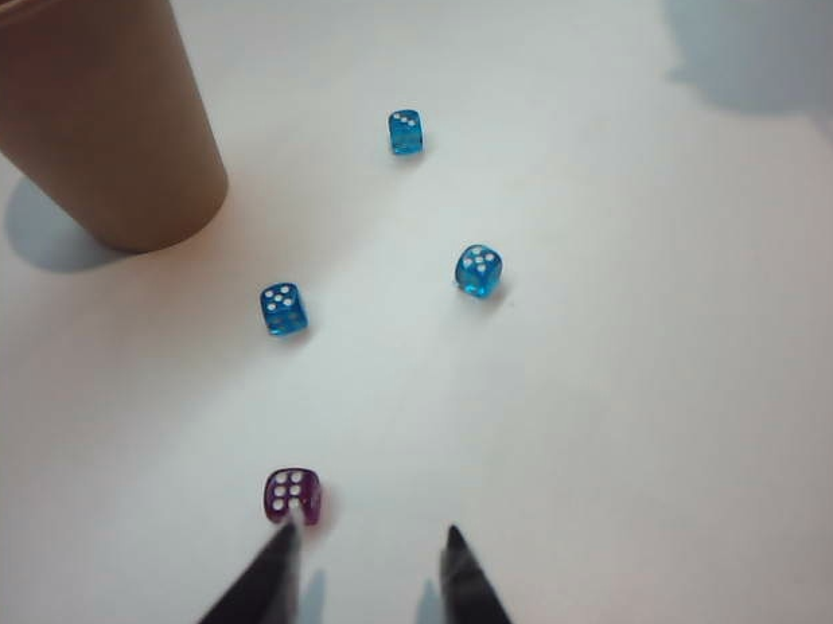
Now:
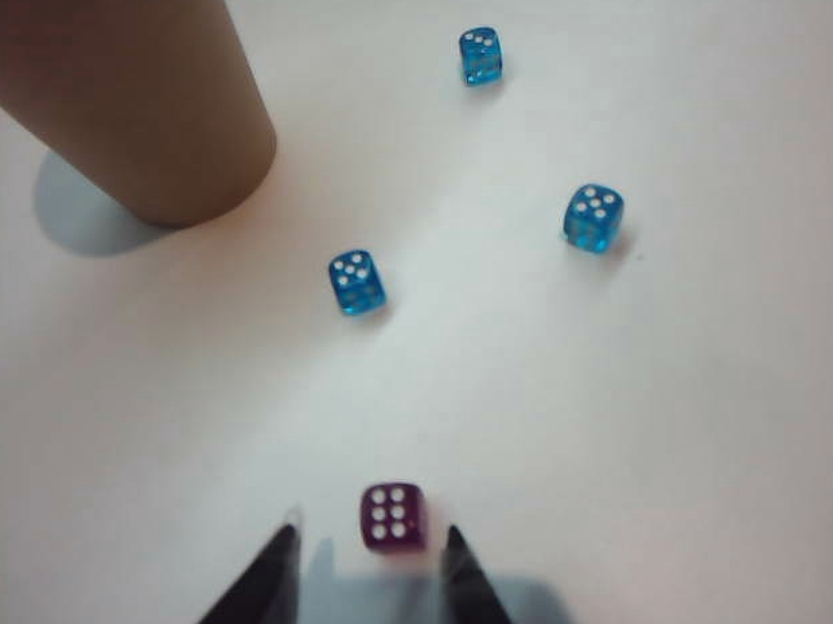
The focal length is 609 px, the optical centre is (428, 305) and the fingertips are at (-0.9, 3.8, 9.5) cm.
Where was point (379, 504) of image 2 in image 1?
[281, 484]
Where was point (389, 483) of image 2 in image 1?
[291, 468]
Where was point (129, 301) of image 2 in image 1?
[87, 313]
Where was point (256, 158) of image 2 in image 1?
[208, 199]
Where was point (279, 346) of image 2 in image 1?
[214, 357]
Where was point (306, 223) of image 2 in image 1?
[246, 257]
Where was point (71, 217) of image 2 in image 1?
[39, 237]
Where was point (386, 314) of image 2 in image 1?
[307, 336]
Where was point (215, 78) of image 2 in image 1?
[179, 136]
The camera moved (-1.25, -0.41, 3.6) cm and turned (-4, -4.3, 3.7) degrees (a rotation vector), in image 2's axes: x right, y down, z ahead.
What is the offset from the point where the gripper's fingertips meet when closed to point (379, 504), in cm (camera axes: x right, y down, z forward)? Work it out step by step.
Same point in image 1: (281, 484)
Lens distortion: small
With the camera's turn undone = (281, 484) rotated by (4, 4.3, -3.7) degrees = (341, 444)
Disparity in y = 444 − 504 = -60 px
Pixels from centre = 444 − 305 = 139 px
Depth = (focal length × move down − pixels from centre × move ahead) ÷ disparity = (609 × (-0.41) − 139 × 3.6) ÷ (-60) = (-249.69 − 500.4) ÷ (-60) = -750.09 ÷ (-60) = 12.5 cm
Right of the camera = (x − centre x) × depth ÷ focal length = (379 − 428) × 12.5 ÷ 609 = -1.0 cm
Down from the camera = (y − centre y) × depth ÷ focal length = (504 − 305) × 12.5 ÷ 609 = 4.1 cm
From the fingertips = (right, down, depth) − fingertips = (-1.0, 4.1, 12.5) − (-0.9, 3.8, 9.5) = (-0.1, 0.3, 3.0) cm
Between the fingers? no
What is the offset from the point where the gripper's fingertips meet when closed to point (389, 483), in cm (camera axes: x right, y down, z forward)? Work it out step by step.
Same point in image 1: (291, 468)
Lens distortion: small
With the camera's turn undone = (291, 468) rotated by (4, 4.3, -3.7) degrees = (349, 428)
Disparity in y = 428 − 483 = -55 px
Pixels from centre = 428 − 305 = 123 px
Depth = (focal length × move down − pixels from centre × move ahead) ÷ disparity = (609 × (-0.41) − 123 × 3.6) ÷ (-55) = (-249.69 − 442.8) ÷ (-55) = -692.49 ÷ (-55) = 12.6 cm
Right of the camera = (x − centre x) × depth ÷ focal length = (389 − 428) × 12.6 ÷ 609 = -0.8 cm
Down from the camera = (y − centre y) × depth ÷ focal length = (483 − 305) × 12.6 ÷ 609 = 3.7 cm
From the fingertips = (right, down, depth) − fingertips = (-0.8, 3.7, 12.6) − (-0.9, 3.8, 9.5) = (0.1, -0.1, 3.1) cm
Between the fingers? no
